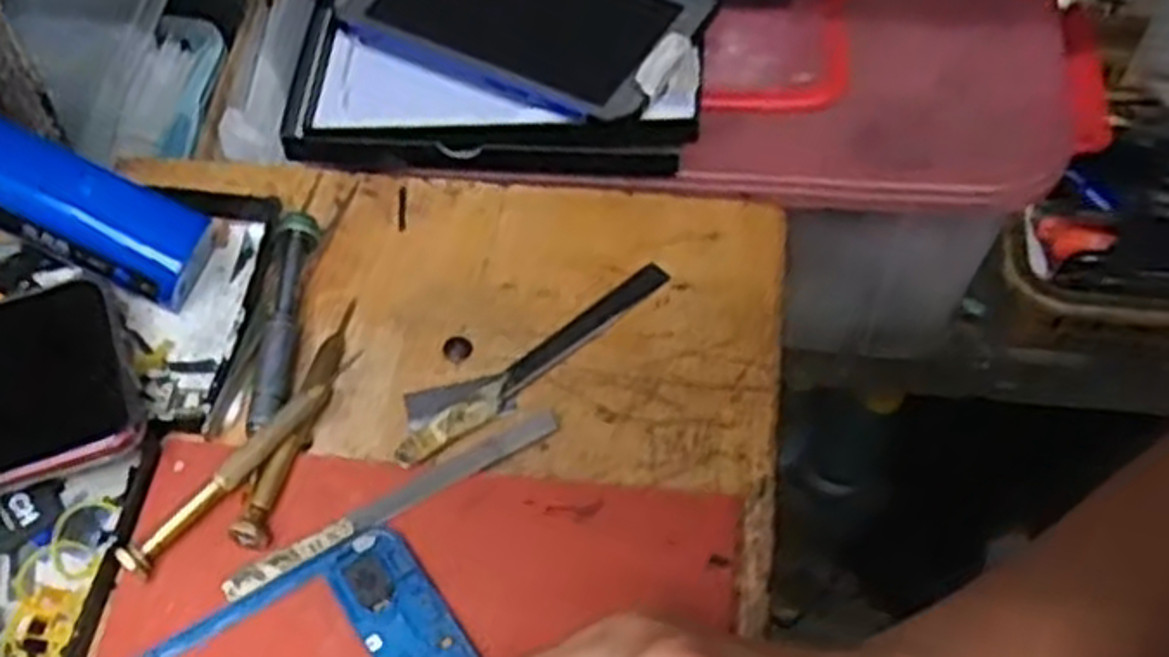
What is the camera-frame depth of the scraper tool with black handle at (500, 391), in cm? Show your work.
Edges: (398, 446), (665, 284)
True span across the line of sight ≈ 11.6 cm
Span in the image = √((665 - 398)² + (446 - 284)²) = 312 px
Focal length ≈ 1140 px
Distance from the camera = focal length · true span / span in the image = 1140 · 11.6 / 312 = 42.4 cm
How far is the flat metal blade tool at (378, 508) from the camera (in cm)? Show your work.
Edges: (222, 589), (555, 416)
True span across the line of sight ≈ 12.8 cm
Span in the image = √((555 - 222)² + (589 - 416)²) = 375 px
Distance from the camera = focal length · true span / span in the image = 1140 · 12.8 / 375 = 38.9 cm
